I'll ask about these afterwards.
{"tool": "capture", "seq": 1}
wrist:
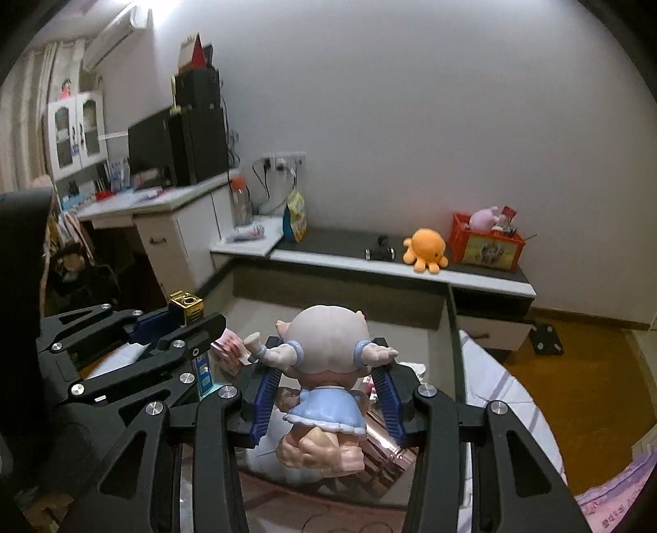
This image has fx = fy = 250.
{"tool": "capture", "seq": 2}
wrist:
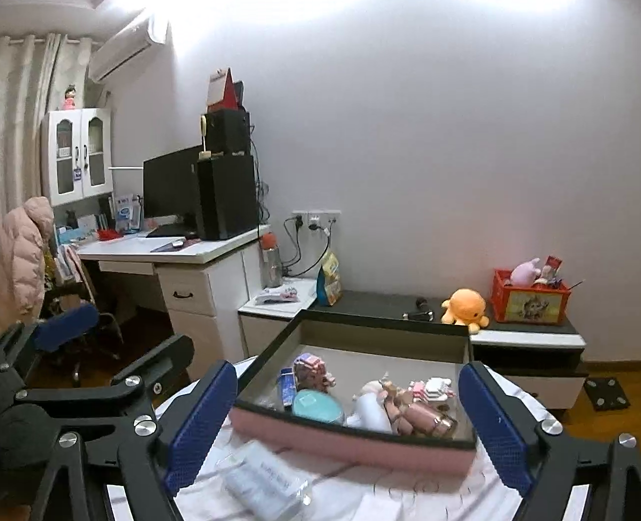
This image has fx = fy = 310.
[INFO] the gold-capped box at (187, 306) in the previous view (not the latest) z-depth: 6.1 inches
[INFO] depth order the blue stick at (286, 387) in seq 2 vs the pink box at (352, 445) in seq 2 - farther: The blue stick
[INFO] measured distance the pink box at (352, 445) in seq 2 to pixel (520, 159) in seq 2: 51.6 inches
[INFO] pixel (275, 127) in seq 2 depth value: 55.7 inches
